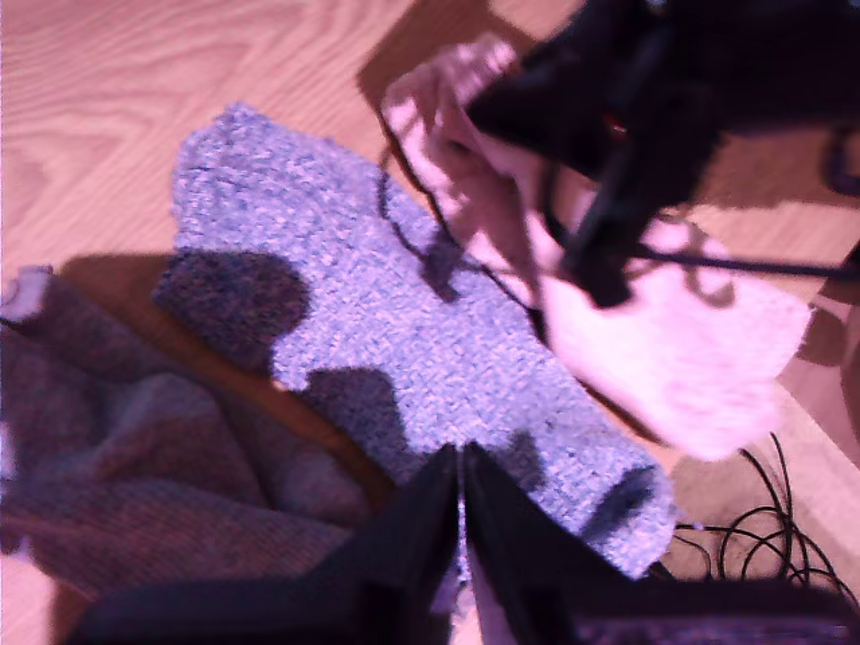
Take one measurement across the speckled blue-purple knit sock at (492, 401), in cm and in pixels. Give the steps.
Actual span ≈ 22.0 cm
Edge pixels: (177, 170), (671, 533)
Apparent span = √((671 - 177)² + (533 - 170)²) = 613 px
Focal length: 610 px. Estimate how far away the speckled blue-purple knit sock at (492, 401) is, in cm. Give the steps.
Distance from the camera = focal length × actual span / apparent span = 610 × 22.0 / 613 = 21.9 cm
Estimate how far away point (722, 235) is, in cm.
33.0
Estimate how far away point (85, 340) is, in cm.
22.2
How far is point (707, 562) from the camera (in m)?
1.147
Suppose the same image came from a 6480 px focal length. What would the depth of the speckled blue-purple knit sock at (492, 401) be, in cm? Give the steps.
Distance from the camera = focal length × actual span / apparent span = 6480 × 22.0 / 613 = 232.6 cm
